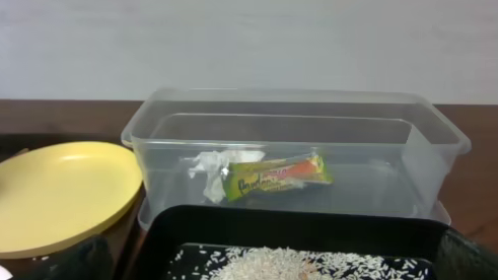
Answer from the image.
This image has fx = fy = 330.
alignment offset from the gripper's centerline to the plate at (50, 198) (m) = left: 0.243 / down: 0.137
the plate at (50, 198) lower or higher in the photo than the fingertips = higher
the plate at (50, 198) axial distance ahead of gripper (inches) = 9.1
